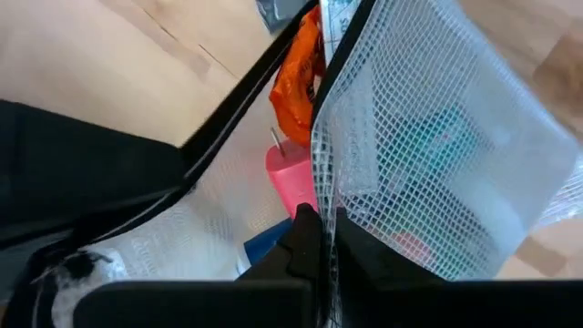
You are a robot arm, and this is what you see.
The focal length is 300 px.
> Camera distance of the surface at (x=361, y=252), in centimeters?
Around 6.9 cm.
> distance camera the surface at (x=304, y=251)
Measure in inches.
Roughly 2.8 in.
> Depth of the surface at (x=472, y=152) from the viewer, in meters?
Maybe 0.169 m.
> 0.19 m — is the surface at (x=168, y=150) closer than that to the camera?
Yes
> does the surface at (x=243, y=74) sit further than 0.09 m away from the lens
Yes
